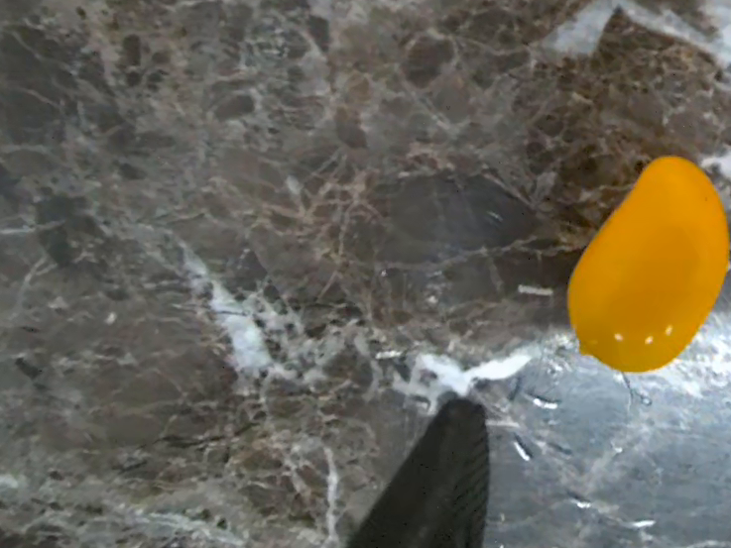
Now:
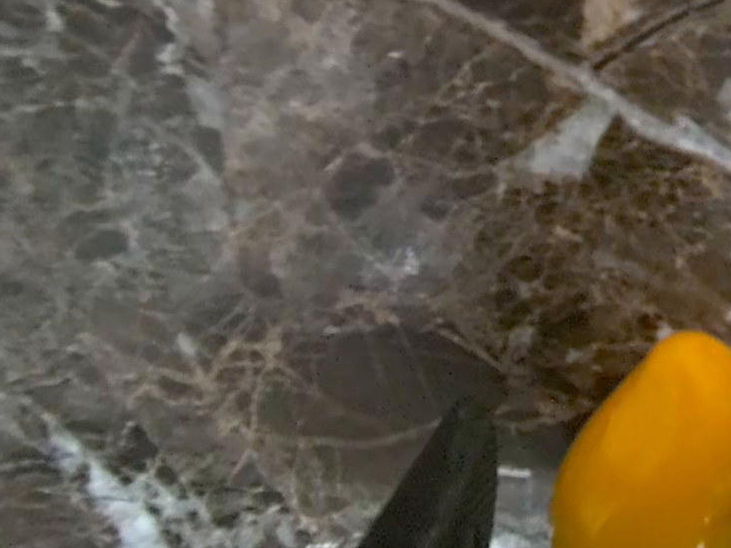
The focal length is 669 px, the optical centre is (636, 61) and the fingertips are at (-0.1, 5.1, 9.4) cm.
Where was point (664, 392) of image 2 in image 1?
[650, 201]
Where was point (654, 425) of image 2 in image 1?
[642, 227]
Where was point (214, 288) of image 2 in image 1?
[317, 141]
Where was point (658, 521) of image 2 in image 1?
[645, 298]
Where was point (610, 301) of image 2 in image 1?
[613, 151]
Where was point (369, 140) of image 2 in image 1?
[436, 26]
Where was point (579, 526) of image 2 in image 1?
[587, 306]
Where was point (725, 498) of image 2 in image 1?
[696, 283]
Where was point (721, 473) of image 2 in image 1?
[693, 264]
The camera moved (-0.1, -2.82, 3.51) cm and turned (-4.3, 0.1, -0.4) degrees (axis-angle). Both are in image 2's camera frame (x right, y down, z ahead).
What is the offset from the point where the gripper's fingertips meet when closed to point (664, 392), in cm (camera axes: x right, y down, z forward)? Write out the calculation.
In image 1: (650, 201)
Lens distortion: small
Corrected for the turn = (650, 201) rotated by (4.3, -0.1, 0.4) degrees = (648, 149)
Parallax in y = 149 - 392 = -243 px
Pixels from centre = 149 - 61 = 88 px
Depth = (focal length · move down - pixels from centre · move ahead) / parallax = (669 · (-2.82) - 88 · 3.51) / (-243) = (-1886.58 - 308.88) / (-243) = -2195.46 / (-243) = 9.0 cm
Right of the camera ≈ 0.4 cm
Down from the camera ≈ 4.2 cm
From the fingertips = (right, down, depth) - fingertips = (0.4, 4.2, 9.0) - (-0.1, 5.1, 9.4) = (0.5, -0.9, -0.4) cm
Between the fingers? yes
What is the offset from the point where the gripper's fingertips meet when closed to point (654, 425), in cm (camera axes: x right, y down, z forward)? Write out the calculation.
In image 1: (642, 227)
Lens distortion: small
Corrected for the turn = (642, 227) rotated by (4.3, -0.1, 0.4) degrees = (640, 175)
Parallax in y = 175 - 425 = -250 px
Pixels from centre = 175 - 61 = 114 px
Depth = (focal length · move down - pixels from centre · move ahead) / parallax = (669 · (-2.82) - 114 · 3.51) / (-250) = (-1886.58 - 400.14) / (-250) = -2286.72 / (-250) = 9.1 cm
Right of the camera ≈ 0.2 cm
Down from the camera ≈ 4.7 cm
From the fingertips = (right, down, depth) - fingertips = (0.2, 4.7, 9.1) - (-0.1, 5.1, 9.4) = (0.3, -0.4, -0.3) cm
Between the fingers? yes
